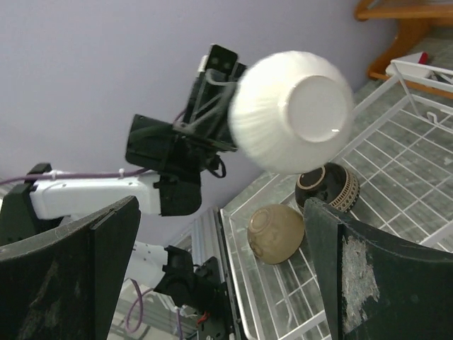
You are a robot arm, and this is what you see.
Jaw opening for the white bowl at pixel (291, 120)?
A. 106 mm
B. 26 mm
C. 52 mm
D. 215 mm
A
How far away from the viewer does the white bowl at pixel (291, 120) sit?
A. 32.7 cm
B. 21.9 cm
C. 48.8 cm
B
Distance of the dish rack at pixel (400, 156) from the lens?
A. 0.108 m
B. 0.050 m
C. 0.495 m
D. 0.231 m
C
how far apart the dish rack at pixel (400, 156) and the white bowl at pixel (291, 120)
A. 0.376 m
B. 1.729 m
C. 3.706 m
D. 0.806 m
A
